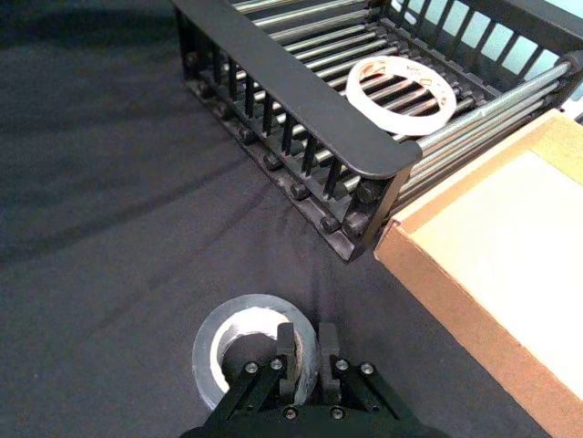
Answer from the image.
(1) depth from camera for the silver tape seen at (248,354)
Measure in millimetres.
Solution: 188
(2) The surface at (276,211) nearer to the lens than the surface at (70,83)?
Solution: yep
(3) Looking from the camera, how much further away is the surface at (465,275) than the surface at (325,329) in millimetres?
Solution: 62
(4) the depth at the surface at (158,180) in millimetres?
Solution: 251
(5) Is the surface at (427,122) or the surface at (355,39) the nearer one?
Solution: surface at (427,122)
